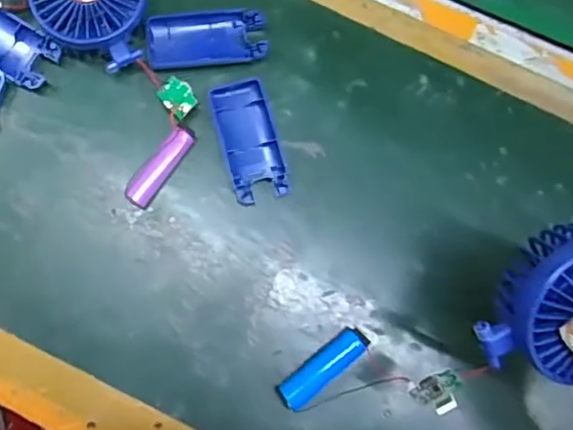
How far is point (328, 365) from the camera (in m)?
0.407
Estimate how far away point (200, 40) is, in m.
0.466
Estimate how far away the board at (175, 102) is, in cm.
45.2
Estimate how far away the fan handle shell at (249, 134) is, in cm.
45.7
